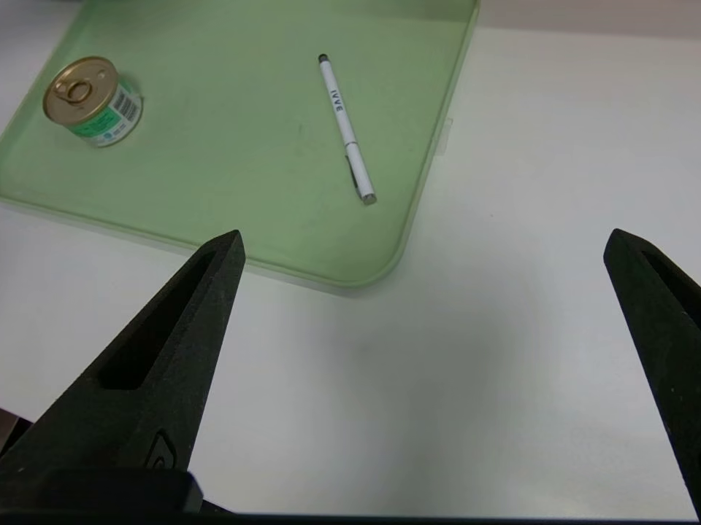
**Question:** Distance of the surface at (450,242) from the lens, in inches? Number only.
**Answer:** 11.7

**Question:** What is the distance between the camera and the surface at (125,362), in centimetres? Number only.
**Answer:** 8.3

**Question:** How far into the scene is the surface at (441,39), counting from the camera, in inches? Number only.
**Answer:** 13.8

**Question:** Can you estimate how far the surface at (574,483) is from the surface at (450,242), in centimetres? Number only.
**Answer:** 15.0

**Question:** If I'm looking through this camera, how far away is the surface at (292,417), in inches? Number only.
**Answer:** 11.3

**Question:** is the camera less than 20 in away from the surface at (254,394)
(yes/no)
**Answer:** yes

